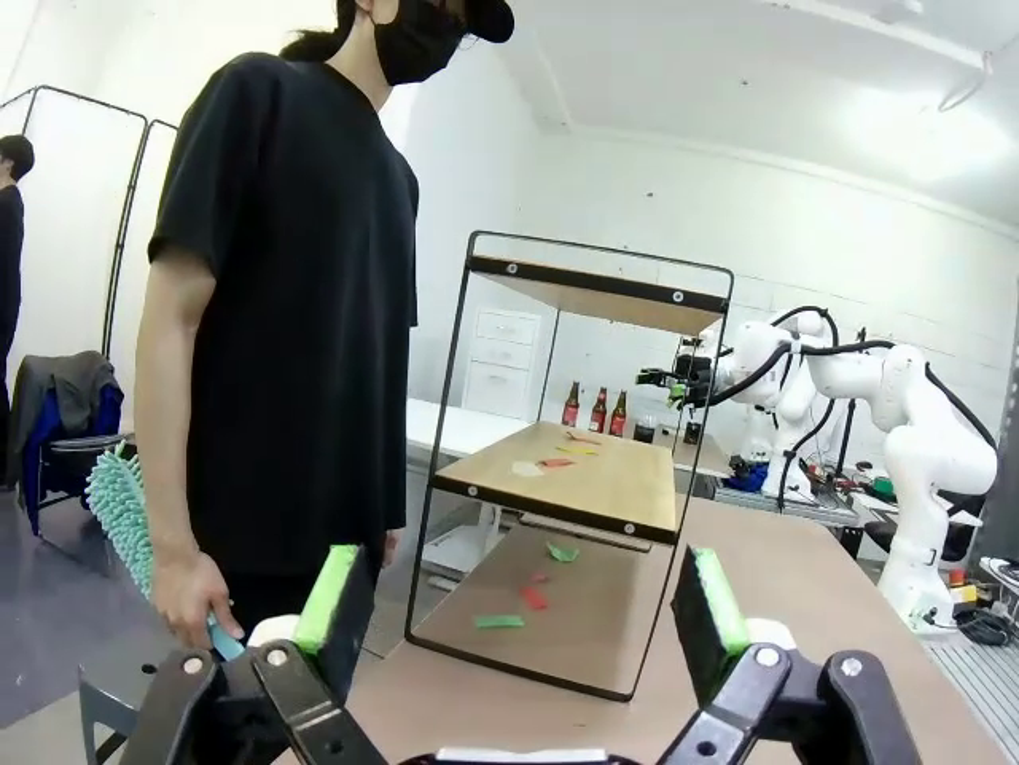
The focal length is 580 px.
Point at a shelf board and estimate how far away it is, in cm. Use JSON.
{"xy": [631, 502], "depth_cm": 47.7}
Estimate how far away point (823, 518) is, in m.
2.046
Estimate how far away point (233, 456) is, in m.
0.581
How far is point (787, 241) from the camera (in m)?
3.730
